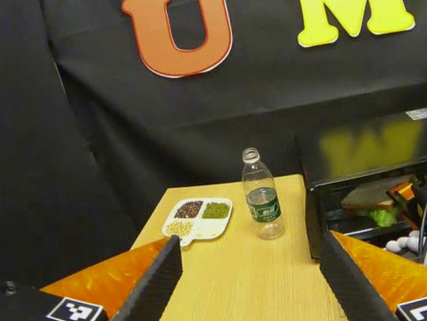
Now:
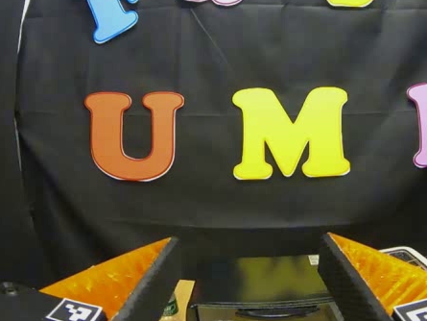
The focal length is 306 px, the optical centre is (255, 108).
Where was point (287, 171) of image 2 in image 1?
[353, 31]
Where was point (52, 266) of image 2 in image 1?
[123, 202]
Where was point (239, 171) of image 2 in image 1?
[304, 39]
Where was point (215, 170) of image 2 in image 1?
[278, 43]
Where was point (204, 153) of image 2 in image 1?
[263, 27]
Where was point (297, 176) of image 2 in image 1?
[365, 35]
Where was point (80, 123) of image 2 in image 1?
[121, 30]
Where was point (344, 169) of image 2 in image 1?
[410, 23]
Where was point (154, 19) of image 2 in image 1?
out of view
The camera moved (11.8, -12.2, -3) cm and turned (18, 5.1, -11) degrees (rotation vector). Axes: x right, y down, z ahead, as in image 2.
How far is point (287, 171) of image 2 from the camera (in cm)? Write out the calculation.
In image 1: (353, 31)
Lens distortion: too large to triangulate
Depth by eye ≈ 81.9 cm
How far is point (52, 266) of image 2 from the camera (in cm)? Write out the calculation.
In image 1: (123, 202)
Lens distortion: too large to triangulate
Depth by eye ≈ 74.1 cm
